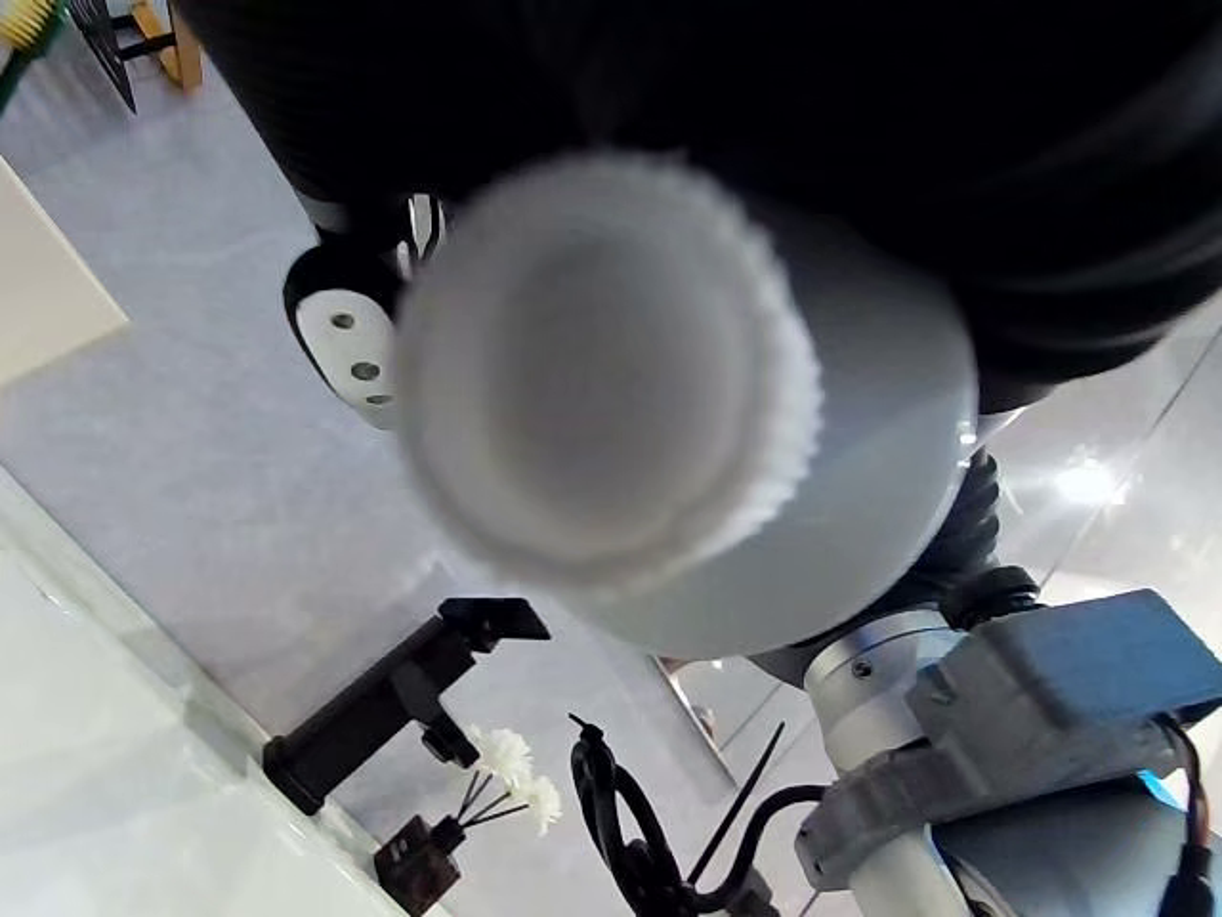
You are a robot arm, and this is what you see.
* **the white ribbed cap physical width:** 45 mm
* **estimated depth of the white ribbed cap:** 60 mm
